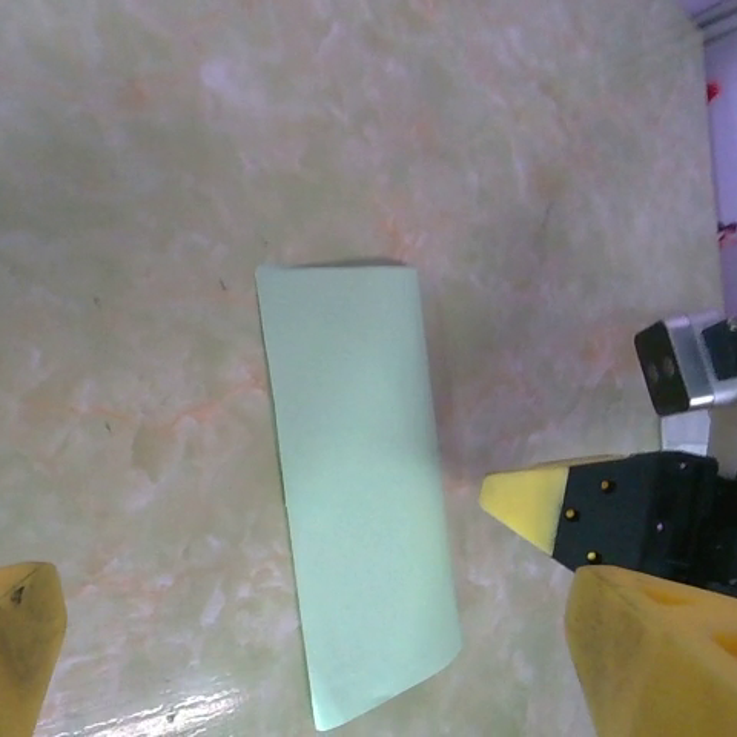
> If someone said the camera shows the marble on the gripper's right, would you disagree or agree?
Disagree
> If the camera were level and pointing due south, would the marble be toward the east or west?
East
